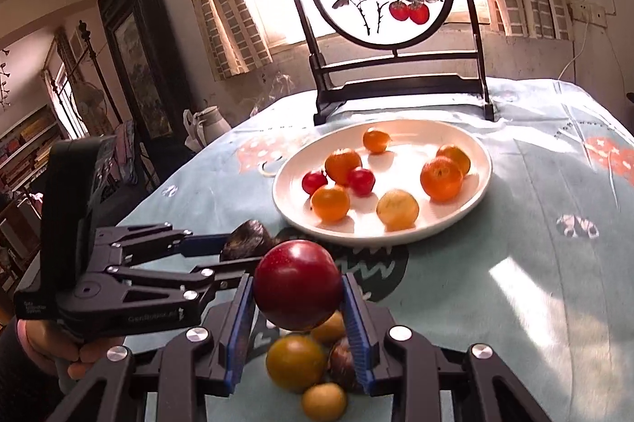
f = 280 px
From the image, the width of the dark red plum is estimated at 35 mm.
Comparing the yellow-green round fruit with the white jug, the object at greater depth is the white jug.
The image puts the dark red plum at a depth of 99 mm.
